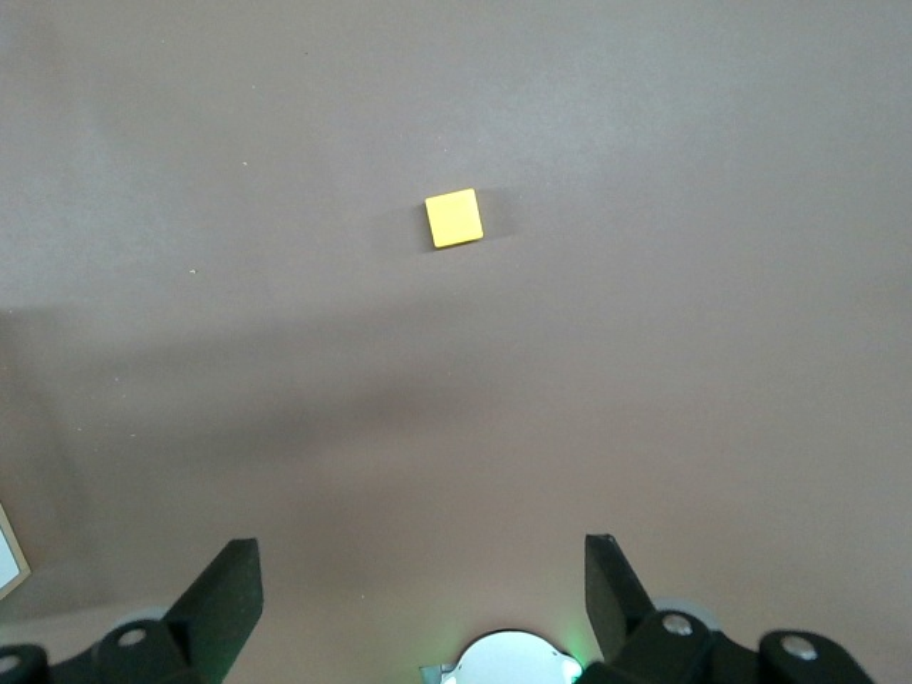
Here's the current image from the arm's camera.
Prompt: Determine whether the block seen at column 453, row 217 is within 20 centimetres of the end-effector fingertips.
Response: no

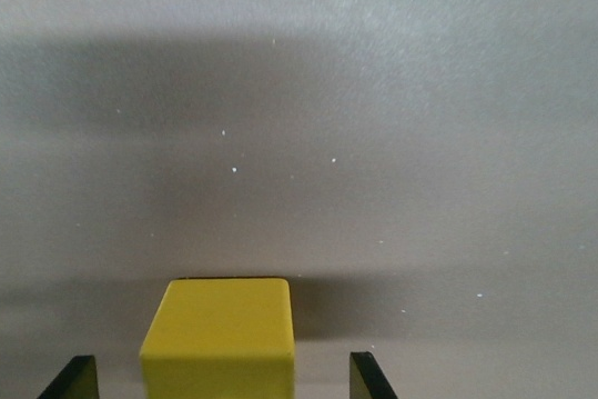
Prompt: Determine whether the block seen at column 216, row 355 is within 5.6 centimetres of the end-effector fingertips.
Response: yes

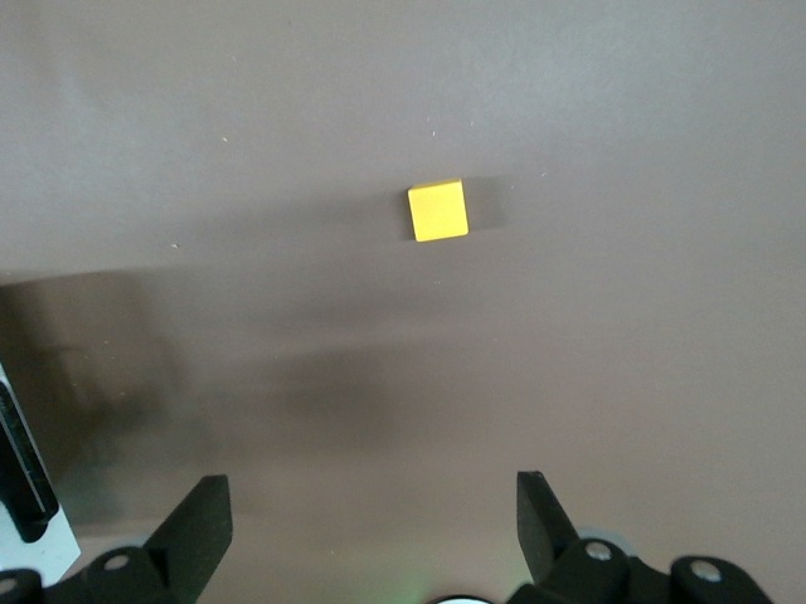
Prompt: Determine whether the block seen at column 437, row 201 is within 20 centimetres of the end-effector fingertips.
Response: no

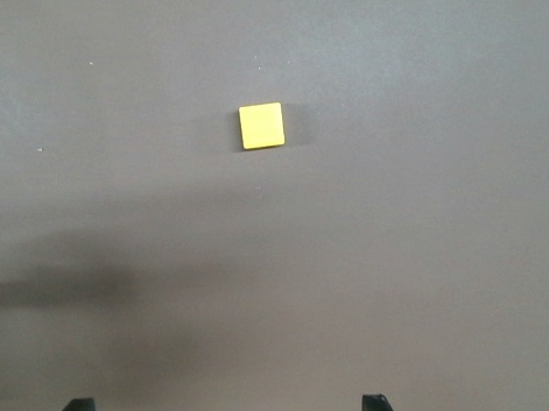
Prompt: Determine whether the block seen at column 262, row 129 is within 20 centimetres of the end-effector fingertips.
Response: no

